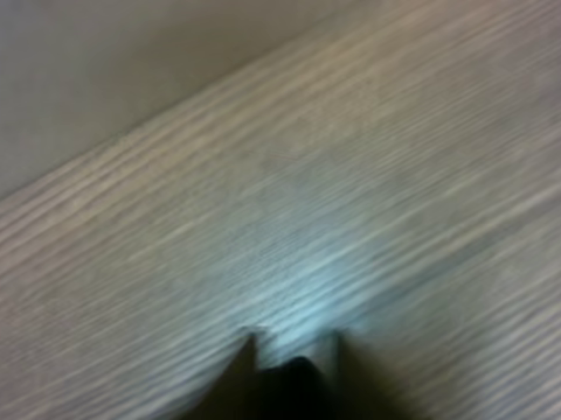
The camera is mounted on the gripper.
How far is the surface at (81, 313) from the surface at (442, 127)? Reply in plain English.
I get 22.9 centimeters.
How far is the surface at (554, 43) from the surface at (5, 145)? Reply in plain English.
I get 32.4 centimeters.
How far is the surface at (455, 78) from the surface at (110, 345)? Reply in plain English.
I get 24.7 centimeters.
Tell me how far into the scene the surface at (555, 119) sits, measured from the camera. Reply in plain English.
It's roughly 20.0 centimeters from the lens.
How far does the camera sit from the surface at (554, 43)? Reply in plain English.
About 21.4 centimeters.
